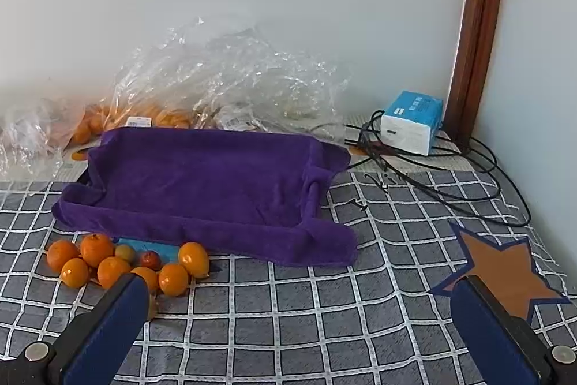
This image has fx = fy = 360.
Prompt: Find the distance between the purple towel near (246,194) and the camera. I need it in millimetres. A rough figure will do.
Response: Seen from the camera, the purple towel near (246,194) lies at a depth of 473 millimeters.

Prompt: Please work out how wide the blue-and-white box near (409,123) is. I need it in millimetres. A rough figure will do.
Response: The span of the blue-and-white box near (409,123) from edge to edge is 96 millimeters.

